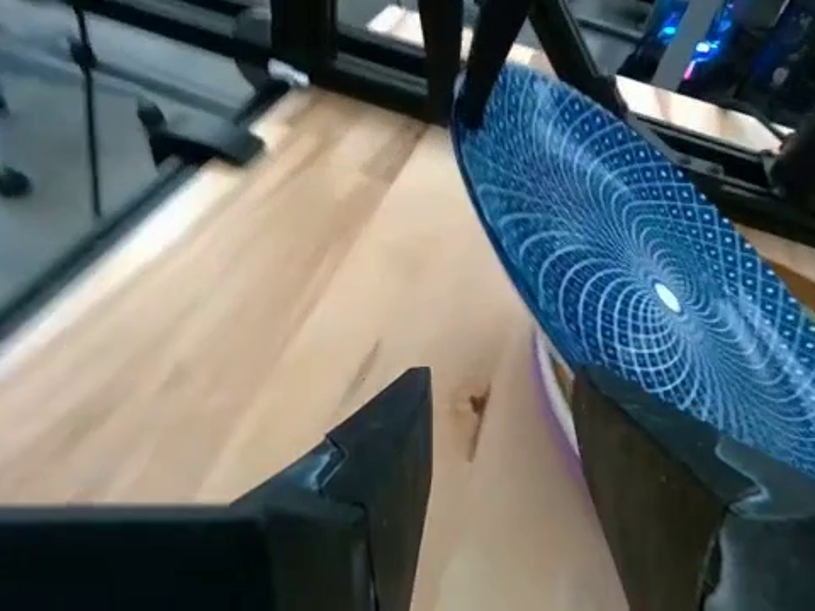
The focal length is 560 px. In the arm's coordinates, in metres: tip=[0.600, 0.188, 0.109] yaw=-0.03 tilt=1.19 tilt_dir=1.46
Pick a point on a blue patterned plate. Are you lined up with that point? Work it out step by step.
Blue patterned plate: pixel (659, 302)
Spot straight below the gripper: (417, 594)
Gap right in the picture ~ 0.071 m
Gap up in the picture ~ 0.074 m
Picture right, in the arm's axes = (cos(yaw), sin(yaw)) = (cos(-0.03), sin(-0.03)) = (1.000, -0.030)
Picture up, in the arm's axes = (-sin(yaw), cos(yaw)) = (0.030, 1.000)
Move = gap right * picture right + gap up * picture up = 0.071 * (1.000, -0.030) + 0.074 * (0.030, 1.000) = (0.073, 0.072) m
Goal = tip + move = (0.600, 0.188) + (0.073, 0.072) = (0.673, 0.260) m
Distance to move = sqrt(0.073**2 + 0.072**2) = 0.103 m
Lined up (within 0.02 m)? 0.103 >= 0.02, so no
